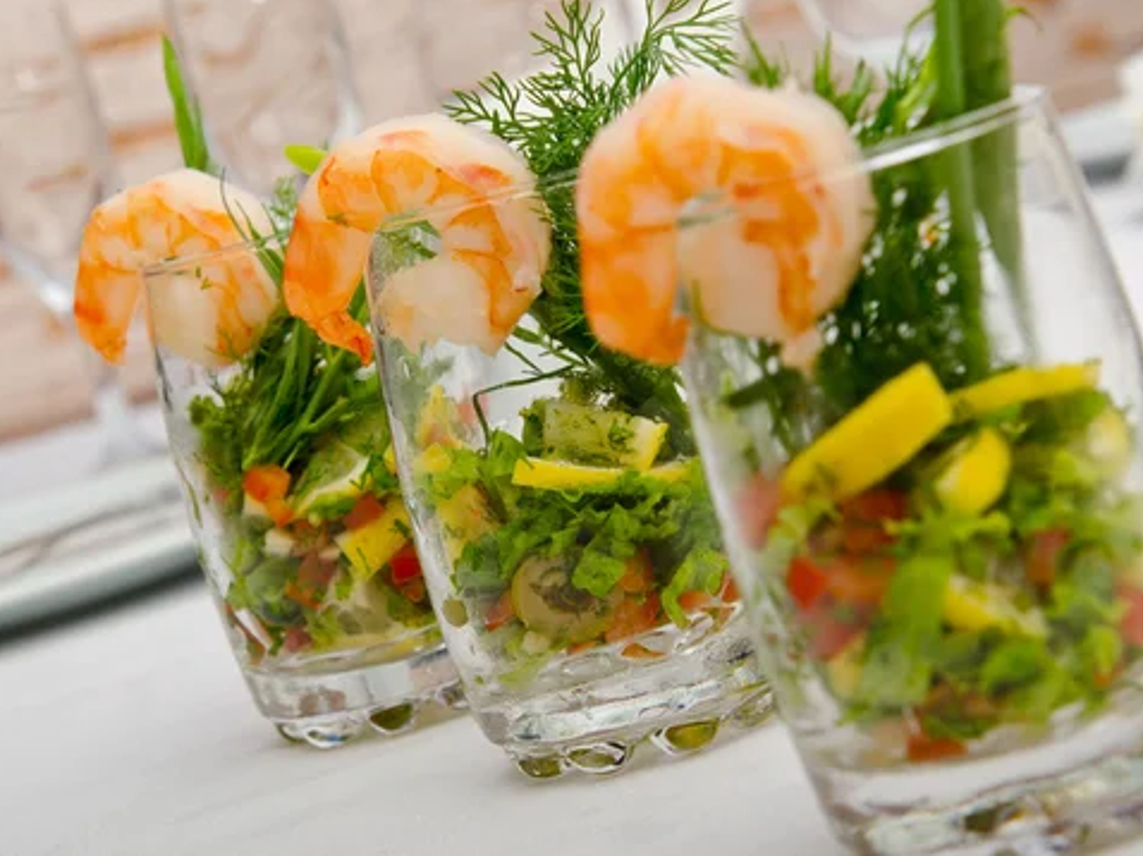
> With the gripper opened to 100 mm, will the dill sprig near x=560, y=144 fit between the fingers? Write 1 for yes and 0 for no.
1
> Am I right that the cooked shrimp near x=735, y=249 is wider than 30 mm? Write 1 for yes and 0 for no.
1
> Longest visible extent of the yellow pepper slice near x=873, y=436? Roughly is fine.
approximately 27 mm
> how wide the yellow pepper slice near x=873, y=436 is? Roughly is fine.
approximately 10 mm
